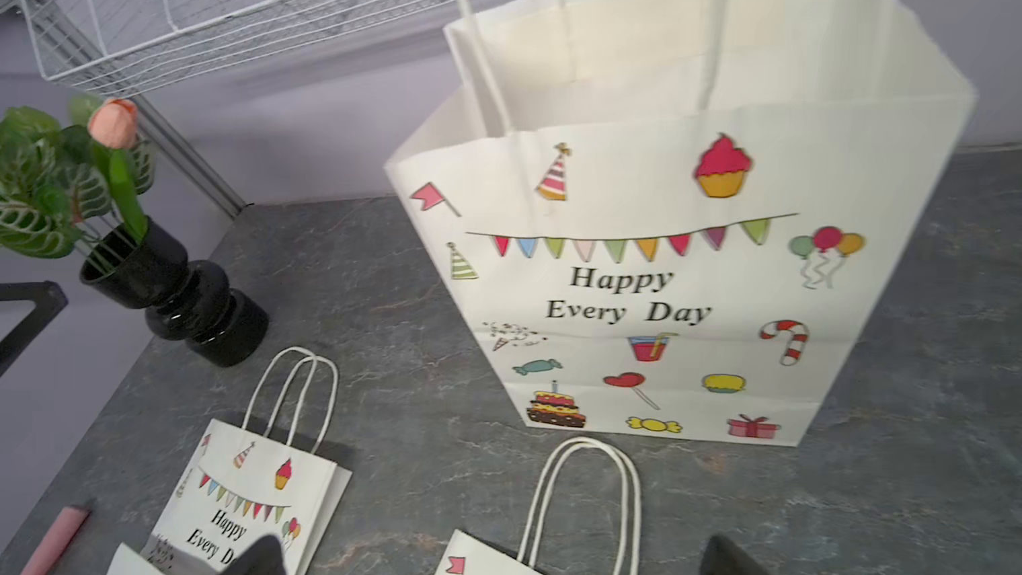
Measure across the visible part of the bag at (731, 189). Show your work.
Physical size ≈ 23.9 cm
Opposite edges: (454, 55), (893, 268)
Size in the image = √((893 - 454)² + (268 - 55)²) = 488 px
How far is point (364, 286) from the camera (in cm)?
59.5
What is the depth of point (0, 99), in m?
0.590
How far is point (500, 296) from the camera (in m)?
0.264
